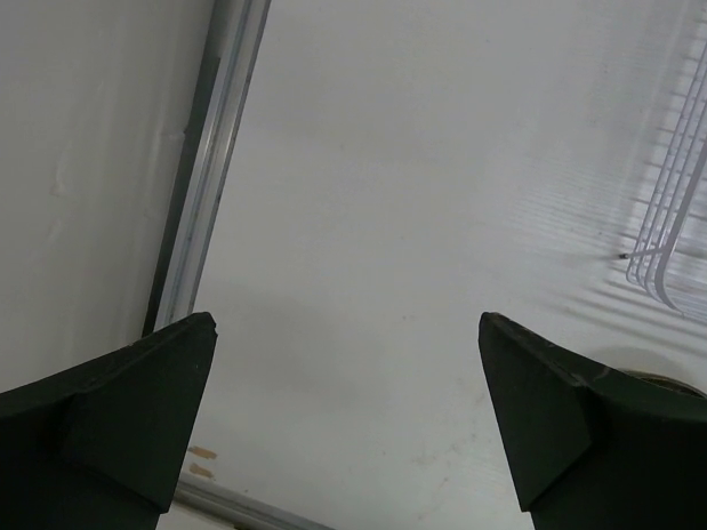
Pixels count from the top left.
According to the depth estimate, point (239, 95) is 42.9 centimetres from the camera.
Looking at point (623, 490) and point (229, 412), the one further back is point (229, 412).
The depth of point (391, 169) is 40.3 centimetres.
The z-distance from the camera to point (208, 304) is 43.3 centimetres.
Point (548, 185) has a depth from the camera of 37.9 centimetres.
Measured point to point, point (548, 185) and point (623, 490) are 35.1 centimetres apart.
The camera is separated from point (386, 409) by 40.1 centimetres.
